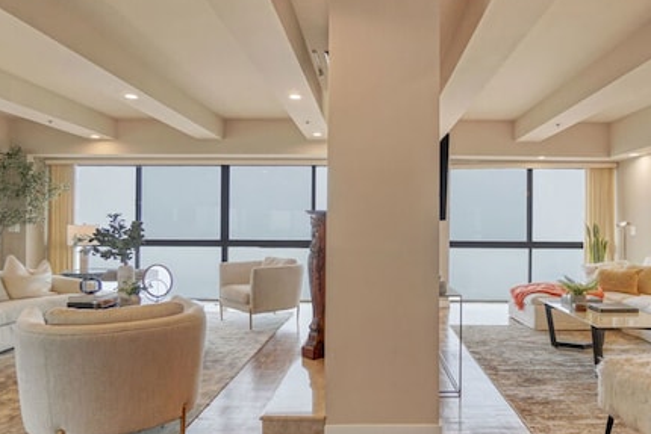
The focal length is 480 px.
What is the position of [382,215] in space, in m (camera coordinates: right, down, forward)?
(0.34, -0.01, 2.83)

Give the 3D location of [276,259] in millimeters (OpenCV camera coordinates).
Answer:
(-642, 585, 6703)

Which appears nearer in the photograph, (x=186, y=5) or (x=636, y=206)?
(x=186, y=5)

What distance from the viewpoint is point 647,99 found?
18.3 ft

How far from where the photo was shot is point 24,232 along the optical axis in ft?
25.7

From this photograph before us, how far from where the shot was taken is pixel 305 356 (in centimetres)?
418

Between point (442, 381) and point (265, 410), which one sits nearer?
point (265, 410)

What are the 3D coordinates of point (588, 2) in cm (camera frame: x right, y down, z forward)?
(188, -154, 328)

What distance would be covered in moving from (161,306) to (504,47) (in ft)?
9.77

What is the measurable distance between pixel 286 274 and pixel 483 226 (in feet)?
11.9

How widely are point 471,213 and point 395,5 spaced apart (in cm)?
551

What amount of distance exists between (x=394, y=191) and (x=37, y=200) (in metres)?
6.45

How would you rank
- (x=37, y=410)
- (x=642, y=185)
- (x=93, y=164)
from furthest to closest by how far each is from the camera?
(x=93, y=164) → (x=642, y=185) → (x=37, y=410)

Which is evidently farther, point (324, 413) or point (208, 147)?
point (208, 147)

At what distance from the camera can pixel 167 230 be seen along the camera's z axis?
330 inches

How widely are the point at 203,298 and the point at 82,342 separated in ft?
19.7

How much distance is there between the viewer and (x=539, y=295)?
5250 mm

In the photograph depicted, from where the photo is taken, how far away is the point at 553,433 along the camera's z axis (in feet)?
9.02

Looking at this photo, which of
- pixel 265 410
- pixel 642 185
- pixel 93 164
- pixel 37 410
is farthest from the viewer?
pixel 93 164

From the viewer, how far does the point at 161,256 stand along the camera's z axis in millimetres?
8453

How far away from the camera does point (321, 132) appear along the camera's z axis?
6891 mm

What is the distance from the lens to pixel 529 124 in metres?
6.44

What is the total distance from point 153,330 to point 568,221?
7165 millimetres
